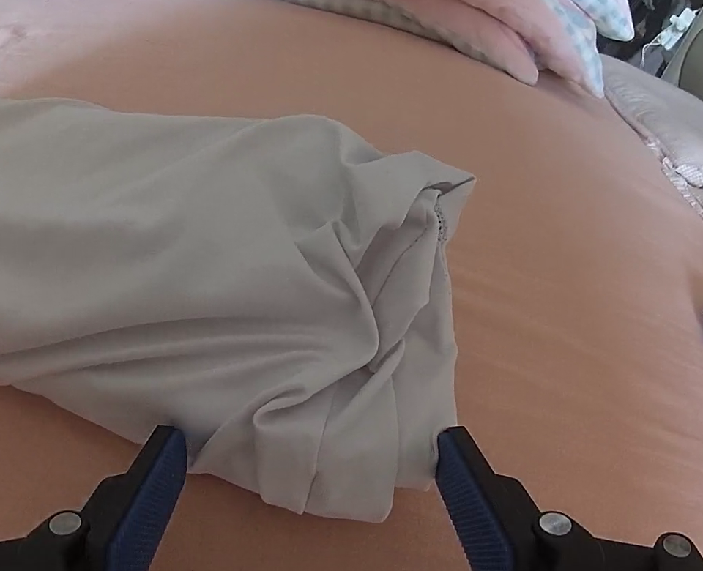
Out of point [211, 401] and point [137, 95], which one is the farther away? Point [137, 95]
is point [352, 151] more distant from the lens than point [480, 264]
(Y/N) N
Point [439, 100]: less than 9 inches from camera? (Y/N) N
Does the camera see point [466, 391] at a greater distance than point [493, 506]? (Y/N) Y
